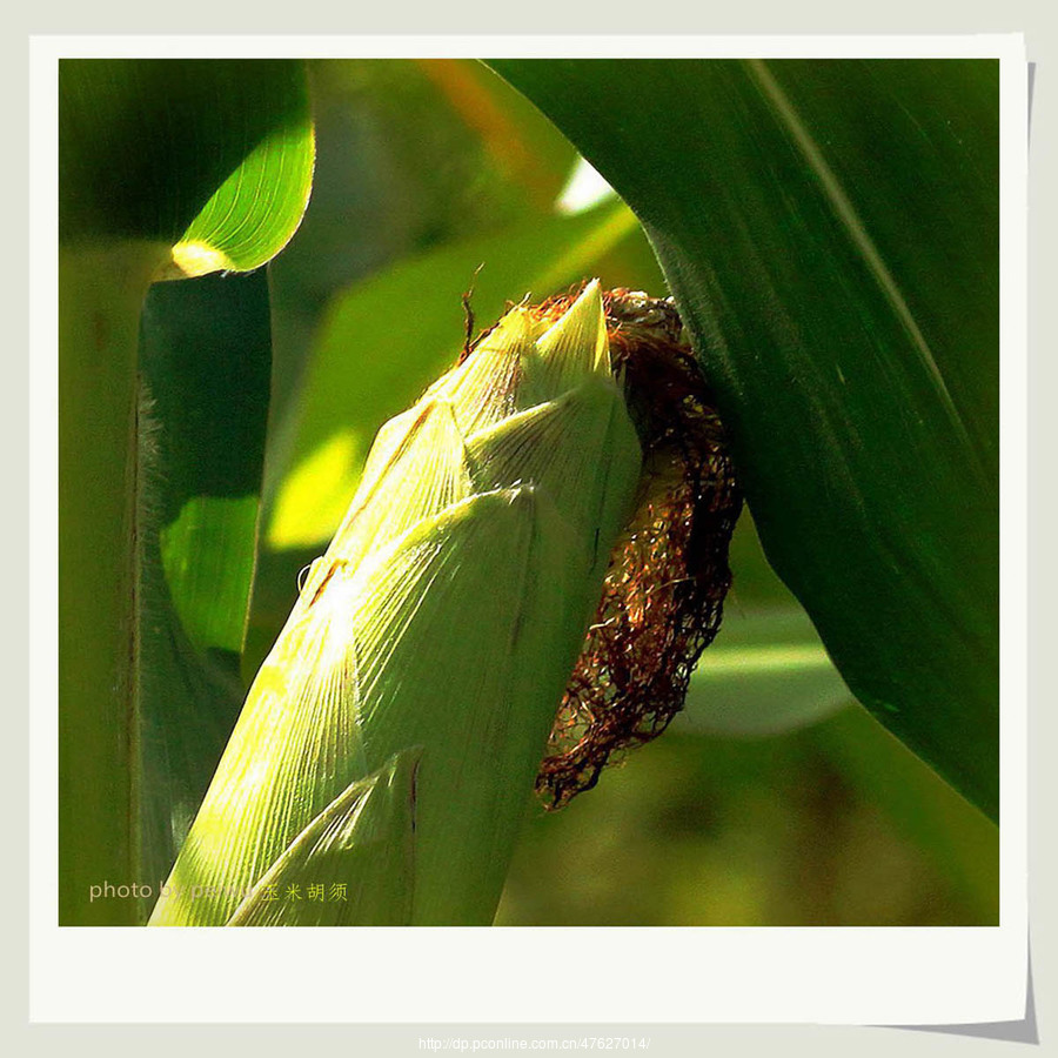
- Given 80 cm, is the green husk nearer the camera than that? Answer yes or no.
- Yes
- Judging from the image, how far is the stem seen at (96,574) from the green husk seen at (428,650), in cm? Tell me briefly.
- About 10.7 cm, straight-line.
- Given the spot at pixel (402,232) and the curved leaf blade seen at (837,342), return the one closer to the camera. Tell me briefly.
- The curved leaf blade seen at (837,342) is nearer the lens.
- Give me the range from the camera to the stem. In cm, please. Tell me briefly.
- The depth is 39.7 cm.
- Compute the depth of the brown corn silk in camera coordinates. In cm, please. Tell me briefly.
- 39.5 cm or so.
